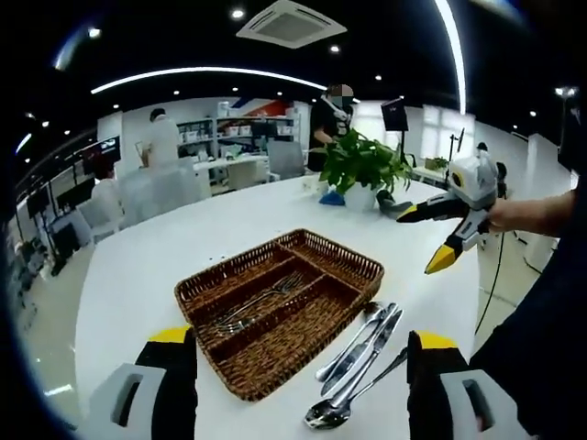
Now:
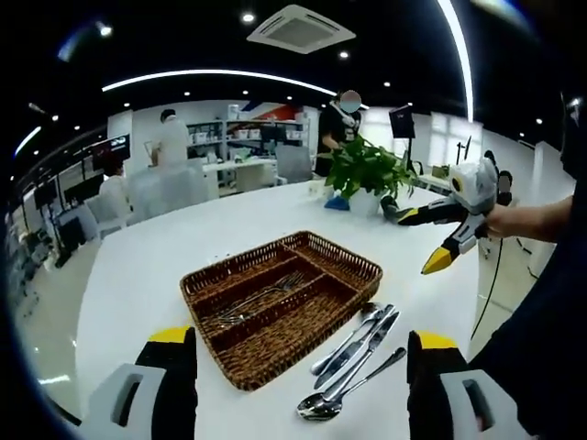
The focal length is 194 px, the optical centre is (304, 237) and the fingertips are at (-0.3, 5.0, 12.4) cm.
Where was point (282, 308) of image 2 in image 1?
[283, 312]
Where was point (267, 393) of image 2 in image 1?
[272, 403]
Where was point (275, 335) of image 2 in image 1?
[277, 341]
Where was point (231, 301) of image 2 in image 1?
[228, 307]
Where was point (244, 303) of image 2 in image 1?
[242, 309]
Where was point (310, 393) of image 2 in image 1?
[317, 401]
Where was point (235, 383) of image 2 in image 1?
[238, 395]
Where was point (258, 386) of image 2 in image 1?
[262, 396]
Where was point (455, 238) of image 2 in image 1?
[458, 235]
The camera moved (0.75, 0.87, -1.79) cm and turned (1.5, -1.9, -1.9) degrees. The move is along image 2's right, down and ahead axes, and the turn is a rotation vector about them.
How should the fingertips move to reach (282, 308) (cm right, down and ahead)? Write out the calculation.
Match in image 1: (283, 312)
Lens distortion: small
Without the rotation = (283, 312) rotated by (-1.5, 1.9, 1.9) degrees = (287, 317)
Disparity in y = 317 - 308 = 9 px, too small to triangulate
Estimated depth ≈ 31.3 cm
Right of the camera ≈ -3.7 cm
Down from the camera ≈ 12.1 cm
From the fingertips = (right, down, depth) - fingertips = (-3.7, 12.1, 31.3) - (-0.3, 5.0, 12.4) = (-3.4, 7.1, 18.9) cm
Between the fingers? no
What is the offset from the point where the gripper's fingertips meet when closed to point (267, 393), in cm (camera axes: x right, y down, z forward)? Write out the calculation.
Match in image 1: (272, 403)
Lens distortion: too large to triangulate
Estimated depth ≈ 19.2 cm
Right of the camera ≈ -4.9 cm
Down from the camera ≈ 20.7 cm
From the fingertips = (right, down, depth) - fingertips = (-4.9, 20.7, 19.2) - (-0.3, 5.0, 12.4) = (-4.6, 15.7, 6.8) cm
Between the fingers? no
